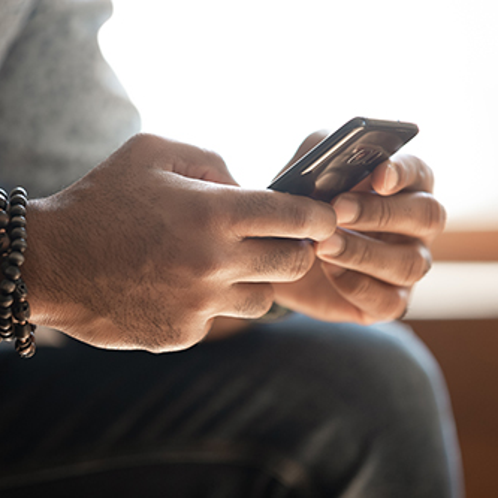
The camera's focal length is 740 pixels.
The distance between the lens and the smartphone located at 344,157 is 33.6 cm.
